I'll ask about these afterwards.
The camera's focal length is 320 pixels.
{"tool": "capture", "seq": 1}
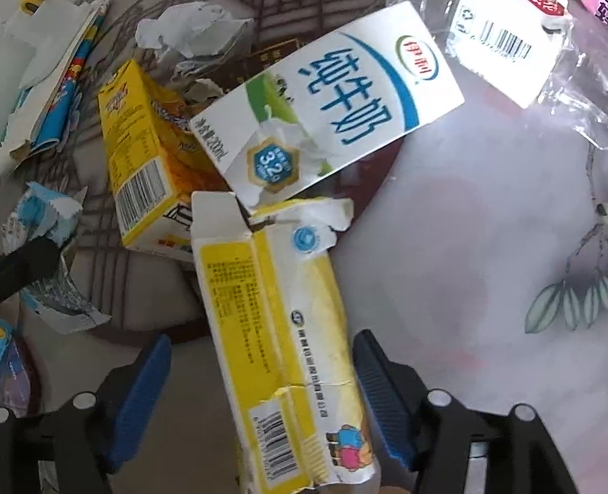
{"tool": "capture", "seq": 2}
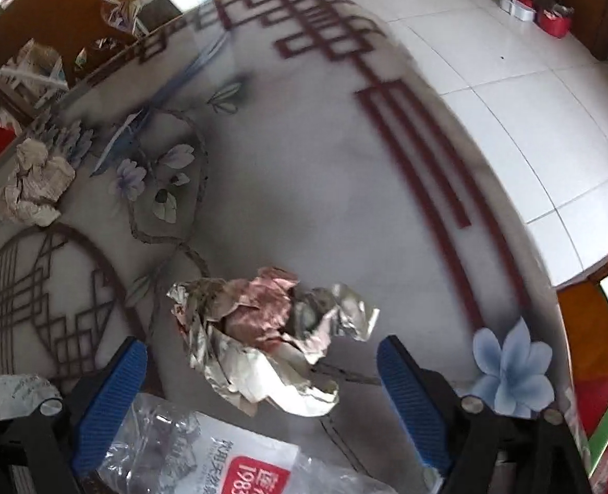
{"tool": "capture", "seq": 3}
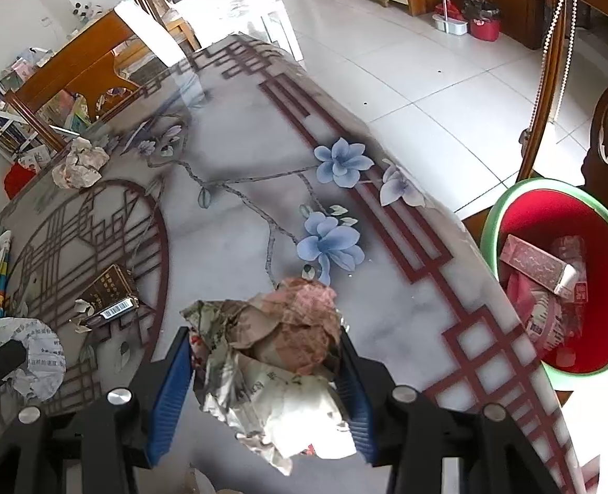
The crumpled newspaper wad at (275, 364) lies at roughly 0.097 metres from the camera.
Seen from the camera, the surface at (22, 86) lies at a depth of 0.453 metres.
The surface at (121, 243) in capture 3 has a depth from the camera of 0.342 metres.
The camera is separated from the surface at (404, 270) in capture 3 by 0.238 metres.
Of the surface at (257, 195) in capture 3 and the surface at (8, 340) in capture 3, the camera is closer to the surface at (8, 340) in capture 3.
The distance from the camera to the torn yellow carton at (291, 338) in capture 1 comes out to 0.110 metres.
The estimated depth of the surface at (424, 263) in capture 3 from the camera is 0.236 metres.
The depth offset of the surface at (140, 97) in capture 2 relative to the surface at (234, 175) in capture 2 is 0.067 metres.
